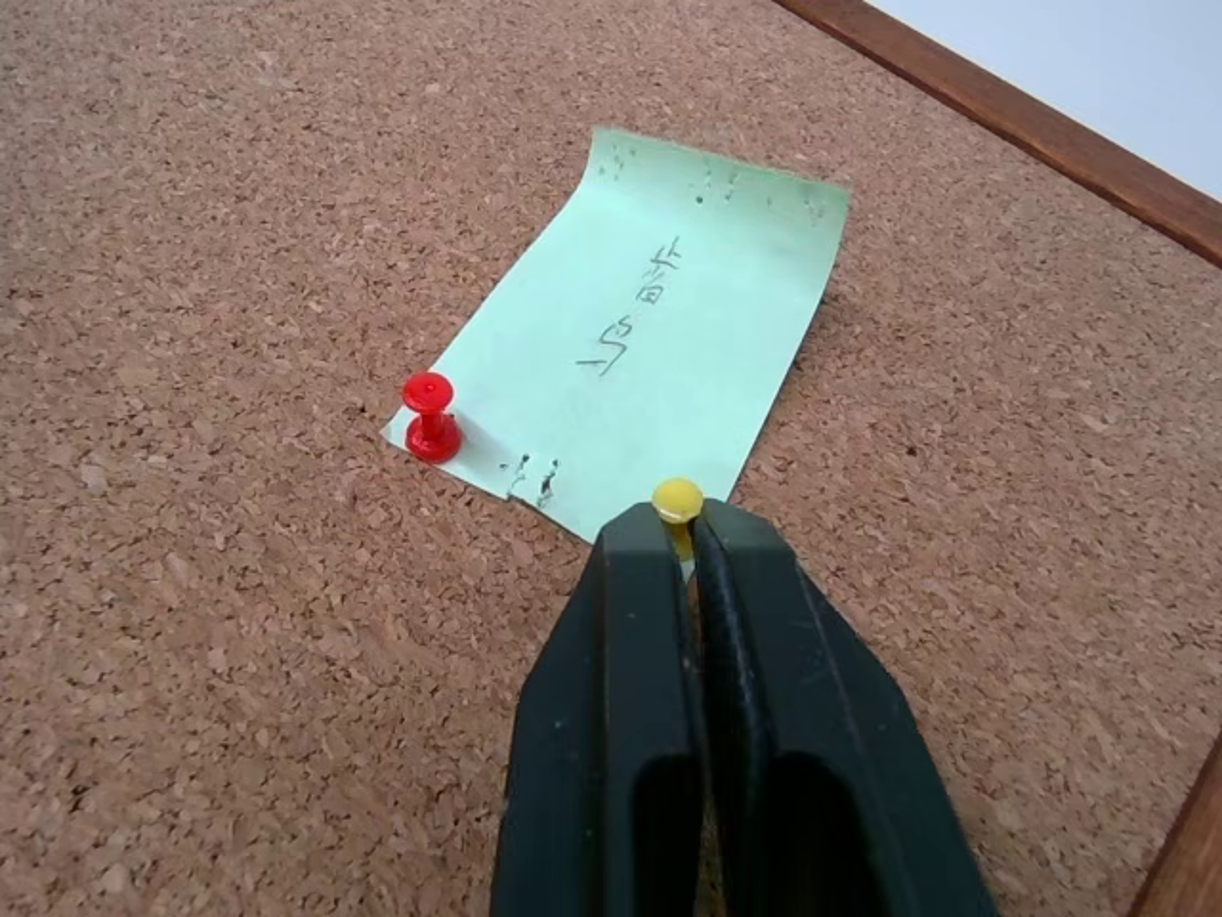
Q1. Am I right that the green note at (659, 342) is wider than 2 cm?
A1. Yep

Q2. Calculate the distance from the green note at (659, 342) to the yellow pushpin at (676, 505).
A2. approx 4.1 cm

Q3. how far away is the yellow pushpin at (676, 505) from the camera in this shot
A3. Close to 9.6 cm.

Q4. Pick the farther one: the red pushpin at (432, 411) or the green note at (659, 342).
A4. The green note lies farther out.

